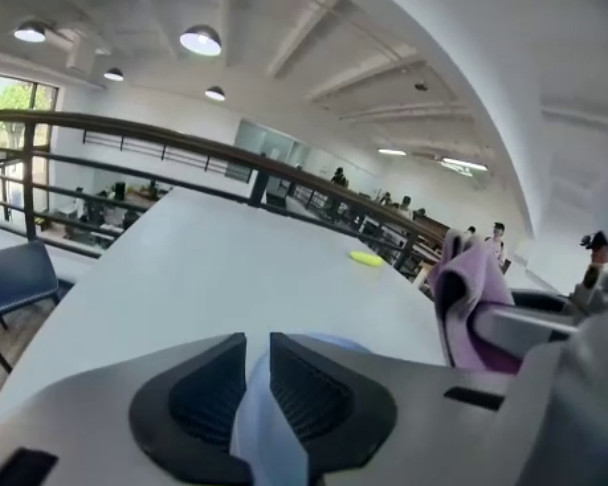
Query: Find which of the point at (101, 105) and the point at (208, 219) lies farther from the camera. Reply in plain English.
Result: Looks like the point at (101, 105).
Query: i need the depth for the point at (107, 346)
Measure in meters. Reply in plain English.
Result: The point at (107, 346) sits about 0.146 metres away.
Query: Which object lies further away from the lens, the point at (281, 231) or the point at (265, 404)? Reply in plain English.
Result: The more distant is the point at (281, 231).
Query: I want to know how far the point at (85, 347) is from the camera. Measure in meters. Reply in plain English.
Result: Maybe 0.124 metres.
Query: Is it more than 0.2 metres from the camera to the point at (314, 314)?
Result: Yes
